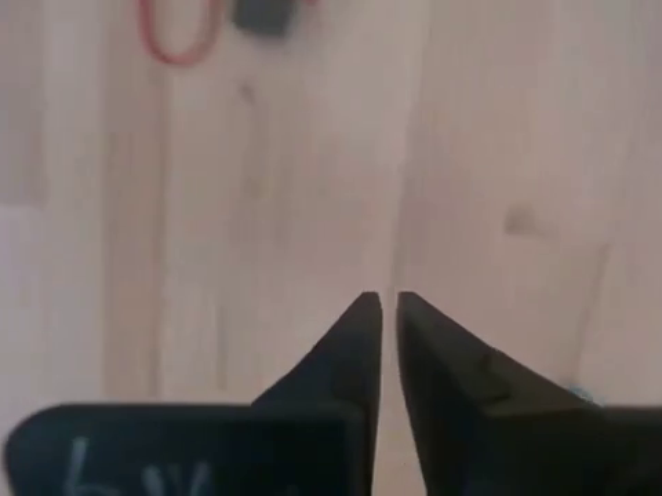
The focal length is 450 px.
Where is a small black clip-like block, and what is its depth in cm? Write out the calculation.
Position in the image: (271, 25)
Endpoints: (233, 18), (291, 18)
Apparent span = 291 - 233 = 58 px
True span ≈ 2.1 cm
Depth = focal length × true span / apparent span = 450 × 2.1 / 58 = 16.3 cm
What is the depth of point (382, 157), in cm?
17.9
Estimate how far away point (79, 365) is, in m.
0.190
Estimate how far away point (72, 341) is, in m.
0.187
